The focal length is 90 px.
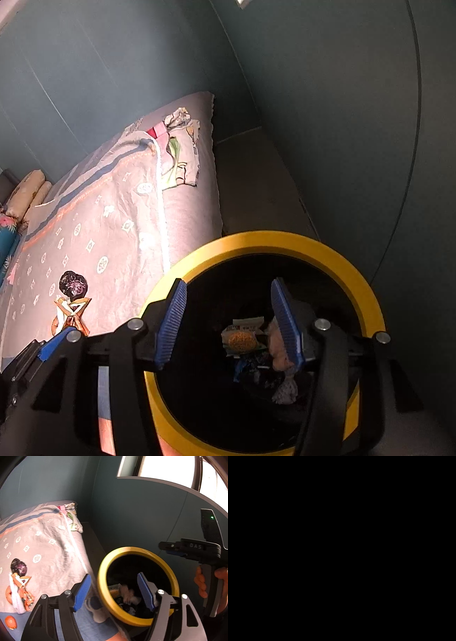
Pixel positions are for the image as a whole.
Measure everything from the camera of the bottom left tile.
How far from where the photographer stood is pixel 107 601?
0.531 ft

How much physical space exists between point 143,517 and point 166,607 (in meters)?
0.516

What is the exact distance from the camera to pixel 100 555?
102.2 cm

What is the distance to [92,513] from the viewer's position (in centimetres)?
137.9

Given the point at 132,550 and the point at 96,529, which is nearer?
the point at 132,550

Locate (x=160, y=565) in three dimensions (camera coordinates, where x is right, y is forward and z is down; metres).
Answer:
(0.183, 0.310, 0.049)

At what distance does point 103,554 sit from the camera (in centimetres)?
105.5

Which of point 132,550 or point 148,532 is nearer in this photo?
point 132,550

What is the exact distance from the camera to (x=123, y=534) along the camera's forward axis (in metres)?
0.691

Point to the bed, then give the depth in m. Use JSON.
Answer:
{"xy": [46, 547], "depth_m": 0.315}

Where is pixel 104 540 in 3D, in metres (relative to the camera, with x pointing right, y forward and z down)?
(-0.118, 1.051, -0.152)

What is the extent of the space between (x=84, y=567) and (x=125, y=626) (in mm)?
245

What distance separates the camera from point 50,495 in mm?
931

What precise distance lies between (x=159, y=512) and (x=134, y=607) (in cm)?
49.6

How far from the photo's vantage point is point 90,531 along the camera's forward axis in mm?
1365

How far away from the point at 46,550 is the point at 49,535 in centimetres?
10.3

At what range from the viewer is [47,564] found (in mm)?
259

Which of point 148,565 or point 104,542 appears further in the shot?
point 104,542
